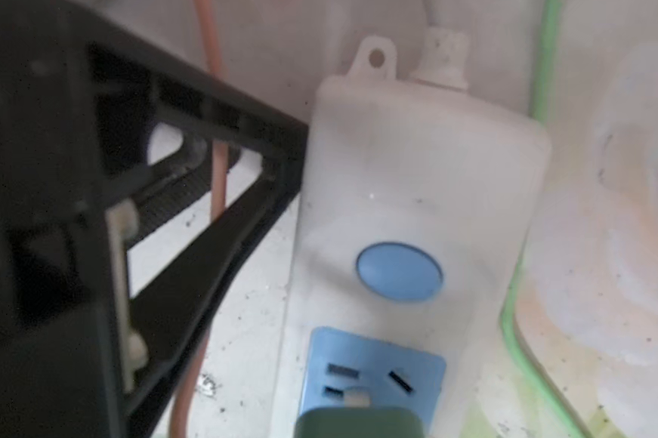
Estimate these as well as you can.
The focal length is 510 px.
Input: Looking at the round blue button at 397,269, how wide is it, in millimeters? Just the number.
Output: 13
